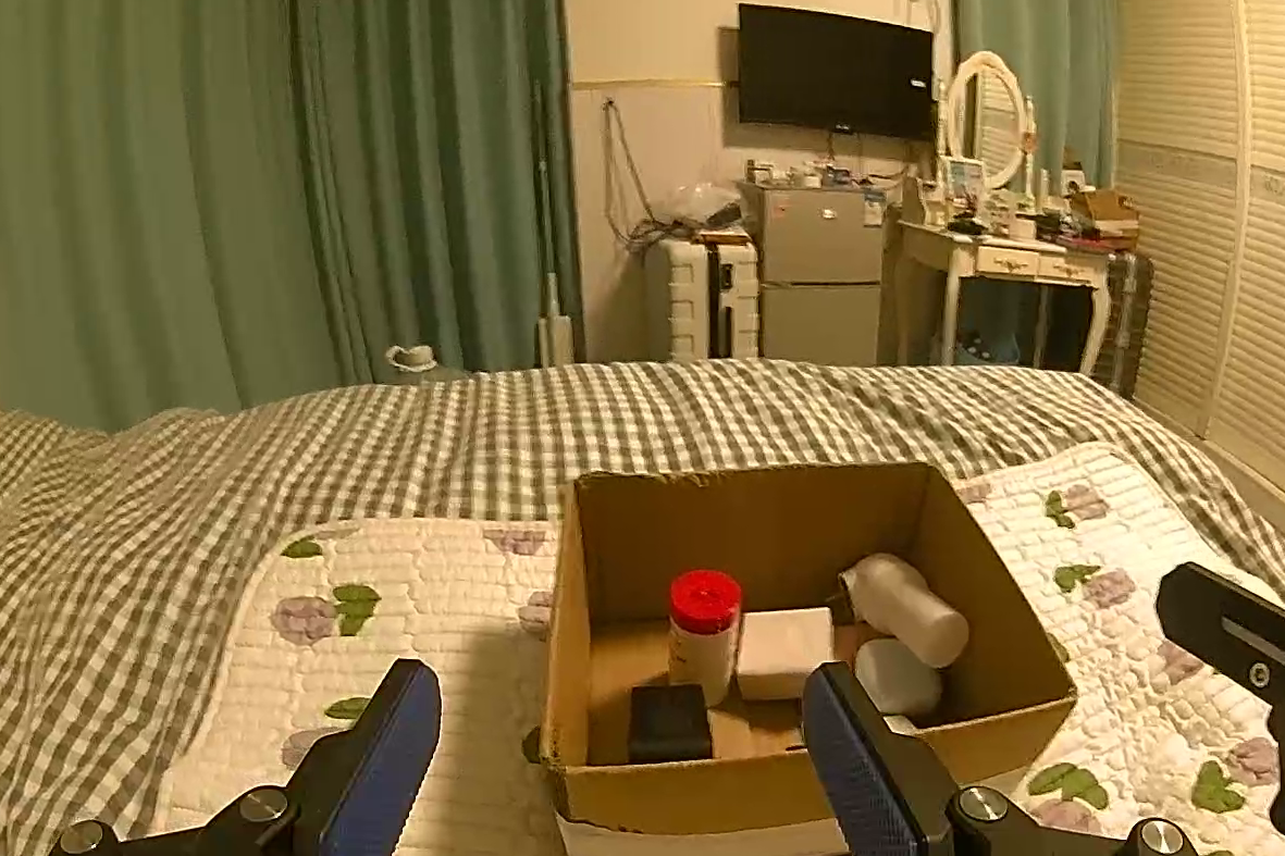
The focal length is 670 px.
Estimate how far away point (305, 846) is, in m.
0.069
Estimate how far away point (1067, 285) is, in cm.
202.9
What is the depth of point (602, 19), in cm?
181.4
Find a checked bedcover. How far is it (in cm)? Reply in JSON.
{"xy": [100, 540], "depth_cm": 41.3}
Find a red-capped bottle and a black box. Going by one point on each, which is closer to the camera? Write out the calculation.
Red-capped bottle: pixel (704, 632), depth ≈ 32.5 cm
Black box: pixel (668, 724), depth ≈ 29.3 cm
Depths: 29.3 < 32.5
Closer to the camera: black box
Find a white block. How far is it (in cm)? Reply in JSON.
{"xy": [786, 654], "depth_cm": 35.2}
